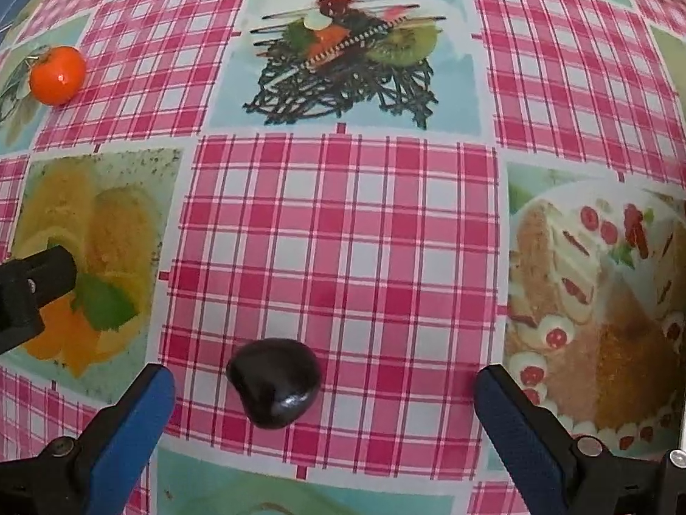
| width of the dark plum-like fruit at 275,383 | 2.6 cm |
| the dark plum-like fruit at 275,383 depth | 10.1 cm |
